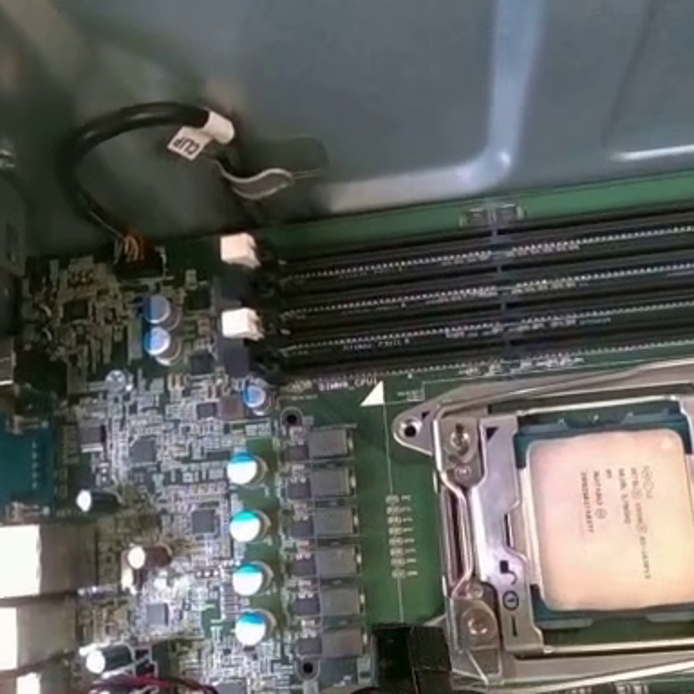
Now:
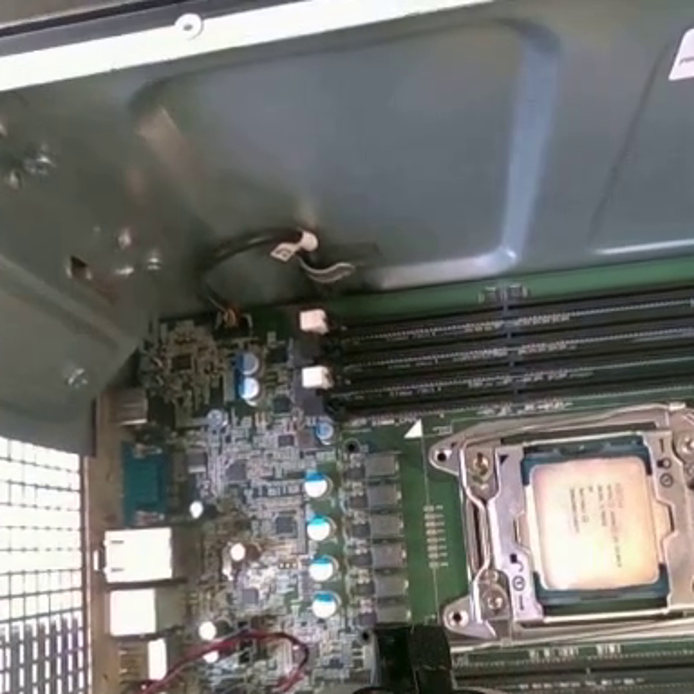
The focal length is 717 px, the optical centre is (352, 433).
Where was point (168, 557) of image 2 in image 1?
[36, 565]
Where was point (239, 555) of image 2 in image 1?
[138, 562]
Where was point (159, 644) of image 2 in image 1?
[31, 680]
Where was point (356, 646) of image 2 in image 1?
[296, 681]
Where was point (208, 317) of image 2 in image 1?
[108, 249]
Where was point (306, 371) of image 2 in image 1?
[227, 315]
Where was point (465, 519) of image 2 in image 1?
[440, 514]
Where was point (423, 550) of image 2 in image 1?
[385, 554]
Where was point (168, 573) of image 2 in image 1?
[35, 587]
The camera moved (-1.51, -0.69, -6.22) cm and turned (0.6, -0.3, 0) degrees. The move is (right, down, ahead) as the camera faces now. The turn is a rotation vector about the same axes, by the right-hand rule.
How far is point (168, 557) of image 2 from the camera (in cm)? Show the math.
Match in image 1: (36, 565)
Lens distortion: small
Without the rotation = (36, 565) rotated by (-0.6, 0.3, 0) degrees = (40, 572)
Disparity in x = 40 - 168 = -128 px
Pixels from centre = 40 - 352 = -312 px
Depth = (focal length · move right - pixels from centre · move ahead) / disparity = (717 · (-1.51) - (-312) · (-6.22)) / (-128) = (-1082.67 - 1940.64) / (-128) = -3023.31 / (-128) = 23.6 cm
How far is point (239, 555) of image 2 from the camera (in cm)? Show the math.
Match in image 1: (138, 562)
Lens distortion: small
Without the rotation = (138, 562) rotated by (-0.6, 0.3, 0) degrees = (142, 570)
Disparity in x = 142 - 239 = -97 px
Pixels from centre = 142 - 352 = -210 px
Depth = (focal length · move right - pixels from centre · move ahead) / disparity = (717 · (-1.51) - (-210) · (-6.22)) / (-97) = (-1082.67 - 1306.2) / (-97) = -2388.87 / (-97) = 24.6 cm
